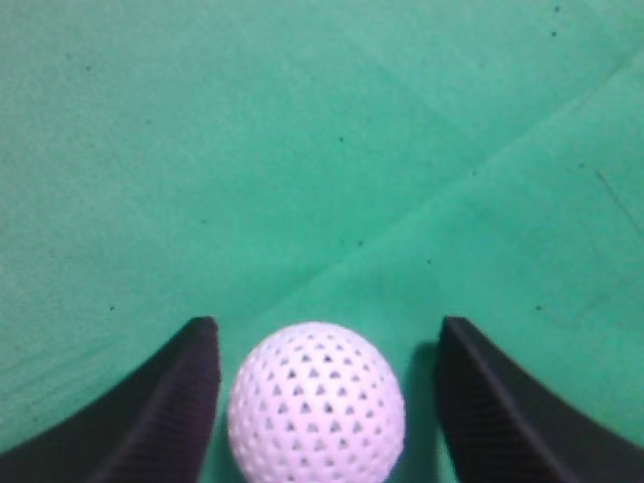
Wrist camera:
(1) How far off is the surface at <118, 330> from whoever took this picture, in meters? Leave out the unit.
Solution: 0.136
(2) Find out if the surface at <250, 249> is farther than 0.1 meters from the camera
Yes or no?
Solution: Yes.
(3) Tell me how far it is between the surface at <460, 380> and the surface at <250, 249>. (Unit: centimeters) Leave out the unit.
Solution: 6.4
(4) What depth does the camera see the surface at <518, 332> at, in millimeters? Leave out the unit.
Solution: 136
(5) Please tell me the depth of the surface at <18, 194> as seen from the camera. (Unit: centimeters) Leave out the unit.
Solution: 13.5
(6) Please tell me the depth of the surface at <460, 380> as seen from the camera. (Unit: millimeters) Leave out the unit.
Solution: 101
